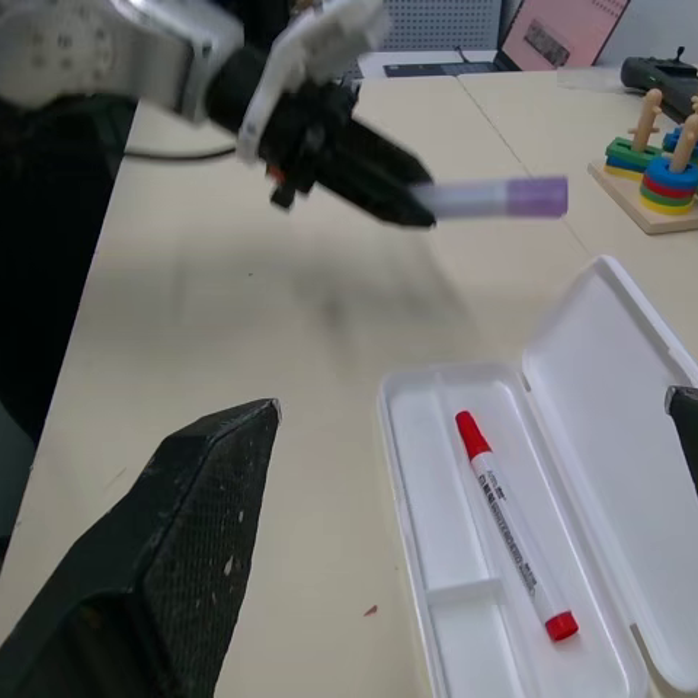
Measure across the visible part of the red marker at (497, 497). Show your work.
Physical span ≈ 12.7 cm
Endpoints: (456, 414), (566, 637)
Span in the image = √((566 − 456)² + (637 − 414)²) = 249 px
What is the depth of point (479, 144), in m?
0.625
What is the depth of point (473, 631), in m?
0.256
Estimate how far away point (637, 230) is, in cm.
51.5
